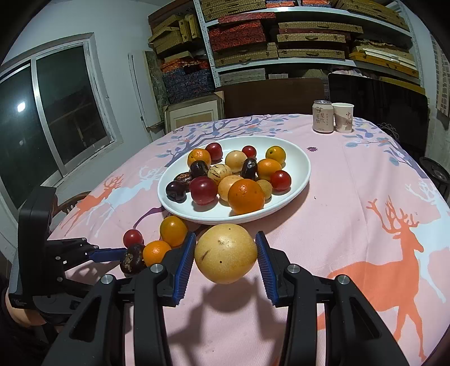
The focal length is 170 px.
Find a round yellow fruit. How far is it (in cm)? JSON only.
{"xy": [225, 253], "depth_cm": 10.1}
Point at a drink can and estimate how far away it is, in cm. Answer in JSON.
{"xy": [322, 116], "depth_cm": 39.3}
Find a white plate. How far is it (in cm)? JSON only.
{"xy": [304, 169], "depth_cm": 24.4}
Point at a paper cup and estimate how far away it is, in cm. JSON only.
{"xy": [342, 121], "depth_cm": 38.3}
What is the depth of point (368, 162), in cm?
25.7
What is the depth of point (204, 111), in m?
1.379
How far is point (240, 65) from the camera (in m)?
1.117
